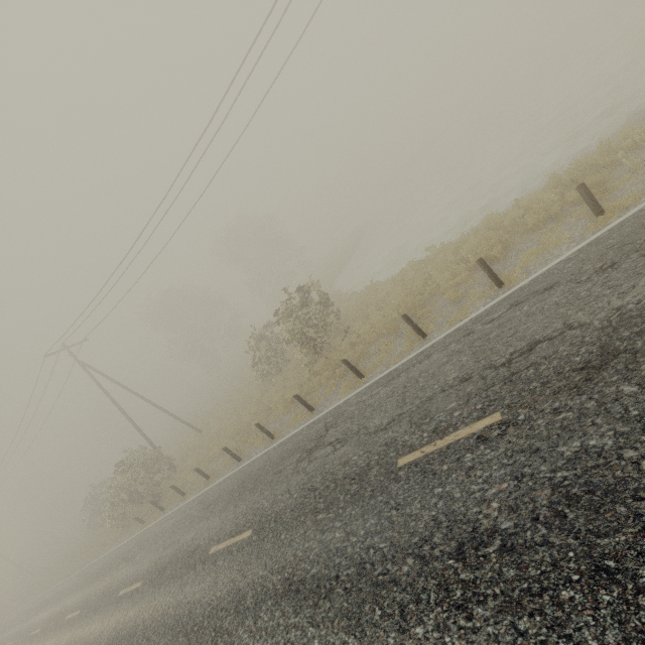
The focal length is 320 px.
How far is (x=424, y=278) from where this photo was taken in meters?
13.1

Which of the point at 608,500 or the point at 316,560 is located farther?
the point at 316,560

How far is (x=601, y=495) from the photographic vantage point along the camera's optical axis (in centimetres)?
371

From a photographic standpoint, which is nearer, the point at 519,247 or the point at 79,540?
the point at 519,247

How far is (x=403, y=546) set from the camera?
16.9ft

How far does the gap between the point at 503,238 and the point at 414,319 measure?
3.75 m

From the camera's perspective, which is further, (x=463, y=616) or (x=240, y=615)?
(x=240, y=615)

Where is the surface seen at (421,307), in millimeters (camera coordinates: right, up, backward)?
(3612, 532, -11734)

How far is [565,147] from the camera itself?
1308cm

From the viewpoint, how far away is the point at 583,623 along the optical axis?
3.15 metres

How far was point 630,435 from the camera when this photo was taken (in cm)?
389

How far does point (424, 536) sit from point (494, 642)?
149 centimetres

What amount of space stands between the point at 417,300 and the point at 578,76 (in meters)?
20.5

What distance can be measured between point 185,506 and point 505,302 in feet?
53.2

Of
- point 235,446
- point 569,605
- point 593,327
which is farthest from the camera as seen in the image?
point 235,446

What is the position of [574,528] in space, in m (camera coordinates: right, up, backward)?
(2.89, -2.36, -3.69)

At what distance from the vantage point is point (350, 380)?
11.9 meters

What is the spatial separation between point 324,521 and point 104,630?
38.6 feet

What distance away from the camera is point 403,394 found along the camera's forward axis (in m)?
8.20

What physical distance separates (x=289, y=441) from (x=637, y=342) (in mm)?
9846

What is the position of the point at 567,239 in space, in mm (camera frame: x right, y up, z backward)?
(6061, 2053, -7965)

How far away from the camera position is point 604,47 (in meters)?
20.0

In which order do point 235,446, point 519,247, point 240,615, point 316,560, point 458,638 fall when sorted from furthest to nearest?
1. point 235,446
2. point 519,247
3. point 240,615
4. point 316,560
5. point 458,638
